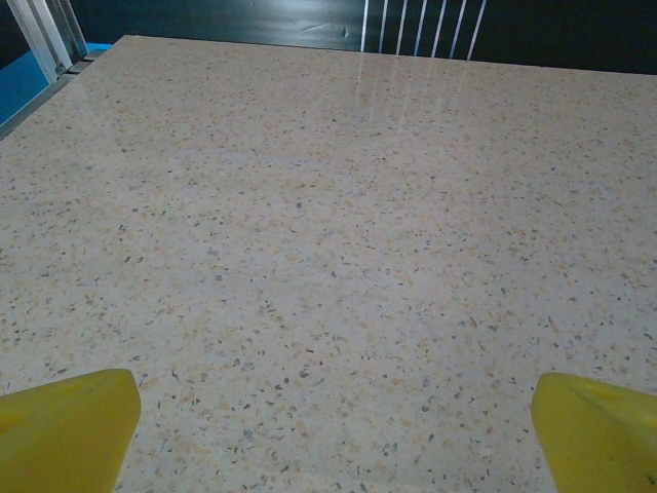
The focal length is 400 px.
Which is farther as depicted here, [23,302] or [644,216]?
[644,216]

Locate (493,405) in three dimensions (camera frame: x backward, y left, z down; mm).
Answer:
(-169, -70, 68)

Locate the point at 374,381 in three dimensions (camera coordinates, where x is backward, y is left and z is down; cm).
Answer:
(-17.4, -2.0, 5.9)

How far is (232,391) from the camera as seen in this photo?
16.9cm

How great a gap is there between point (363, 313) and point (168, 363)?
0.093 metres

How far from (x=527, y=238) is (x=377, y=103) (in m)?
0.176

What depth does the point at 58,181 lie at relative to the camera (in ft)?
0.847

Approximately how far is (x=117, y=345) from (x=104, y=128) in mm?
195

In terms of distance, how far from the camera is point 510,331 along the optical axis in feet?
0.637

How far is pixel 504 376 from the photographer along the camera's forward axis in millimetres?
178

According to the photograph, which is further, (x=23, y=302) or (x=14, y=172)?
(x=14, y=172)

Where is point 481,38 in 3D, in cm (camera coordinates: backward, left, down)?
(-40.1, -15.6, -21.0)

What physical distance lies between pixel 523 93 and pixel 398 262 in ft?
0.824

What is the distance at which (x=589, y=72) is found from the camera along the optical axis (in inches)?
15.86

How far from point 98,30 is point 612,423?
53.8 centimetres

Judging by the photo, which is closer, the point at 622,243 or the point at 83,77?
the point at 622,243

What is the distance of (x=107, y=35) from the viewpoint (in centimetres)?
43.1

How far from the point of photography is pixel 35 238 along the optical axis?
22.4 centimetres

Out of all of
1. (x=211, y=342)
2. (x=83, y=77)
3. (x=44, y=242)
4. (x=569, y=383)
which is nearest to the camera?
(x=569, y=383)

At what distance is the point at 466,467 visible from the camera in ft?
0.500

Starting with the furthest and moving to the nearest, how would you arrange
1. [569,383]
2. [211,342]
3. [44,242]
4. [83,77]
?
[83,77] > [44,242] > [211,342] > [569,383]

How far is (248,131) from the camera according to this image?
30.5cm

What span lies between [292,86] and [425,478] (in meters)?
0.318
